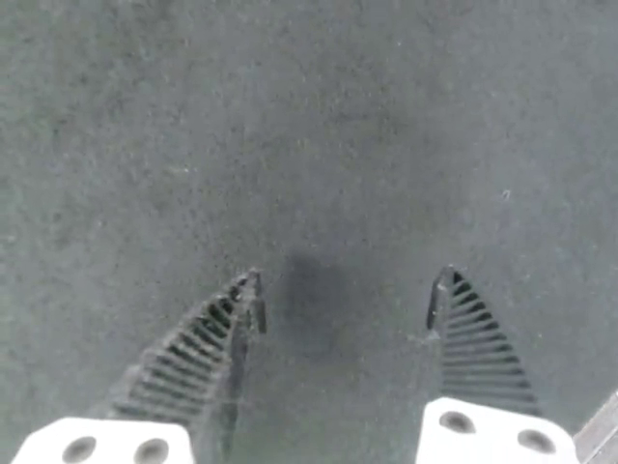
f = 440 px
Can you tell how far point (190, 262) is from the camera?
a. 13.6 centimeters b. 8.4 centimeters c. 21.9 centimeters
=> a
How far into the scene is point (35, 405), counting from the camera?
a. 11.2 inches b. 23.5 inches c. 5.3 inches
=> c
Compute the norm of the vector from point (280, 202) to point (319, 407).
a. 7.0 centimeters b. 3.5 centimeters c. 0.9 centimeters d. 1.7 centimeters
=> a
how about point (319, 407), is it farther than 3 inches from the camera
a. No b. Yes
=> b
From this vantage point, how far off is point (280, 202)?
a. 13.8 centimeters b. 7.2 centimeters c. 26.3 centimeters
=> a
